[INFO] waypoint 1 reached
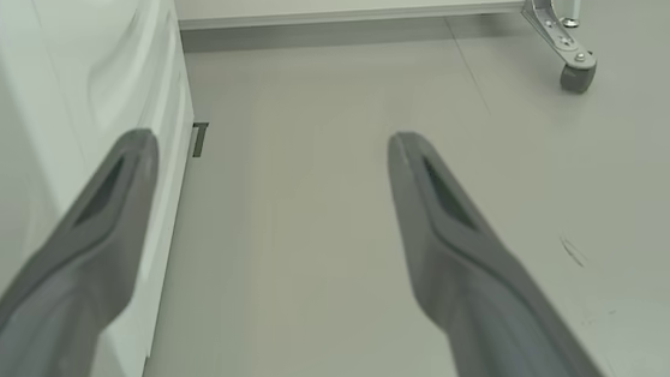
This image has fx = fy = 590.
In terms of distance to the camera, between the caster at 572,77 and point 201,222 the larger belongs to the caster at 572,77.
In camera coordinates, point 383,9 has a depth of 99.7 cm.
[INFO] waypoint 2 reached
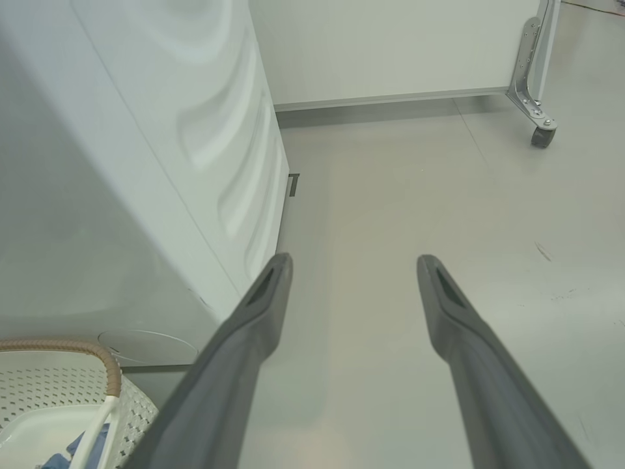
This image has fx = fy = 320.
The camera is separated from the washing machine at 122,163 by 21.8 cm.
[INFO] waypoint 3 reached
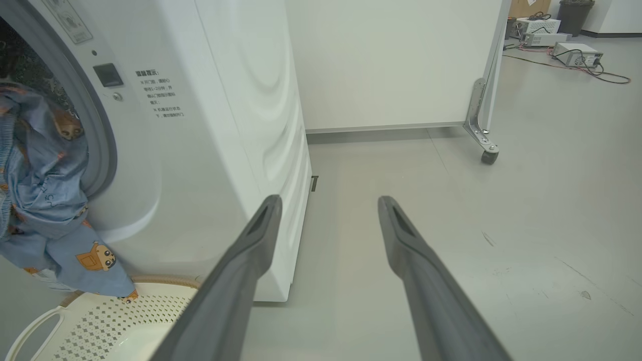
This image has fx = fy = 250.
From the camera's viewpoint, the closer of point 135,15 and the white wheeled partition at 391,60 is point 135,15.
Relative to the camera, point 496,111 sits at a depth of 109.4 cm.
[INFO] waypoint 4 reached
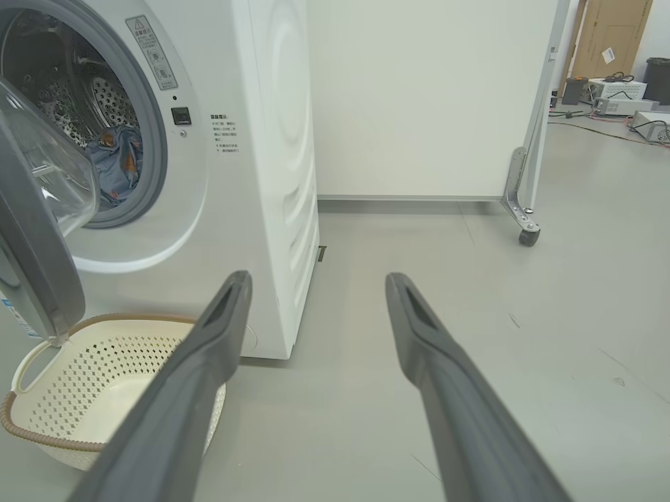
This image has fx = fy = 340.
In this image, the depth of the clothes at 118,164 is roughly 51.6 cm.
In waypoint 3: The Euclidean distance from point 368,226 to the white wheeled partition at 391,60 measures 52.8 cm.
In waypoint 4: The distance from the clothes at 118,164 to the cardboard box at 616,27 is 331.0 cm.
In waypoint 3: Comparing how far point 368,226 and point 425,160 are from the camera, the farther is point 425,160.
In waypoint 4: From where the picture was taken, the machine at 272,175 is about 48.7 cm away.
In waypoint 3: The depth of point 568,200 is 64.3 cm.
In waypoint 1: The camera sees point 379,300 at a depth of 66.3 cm.
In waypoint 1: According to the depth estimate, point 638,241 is 73.5 cm from the camera.
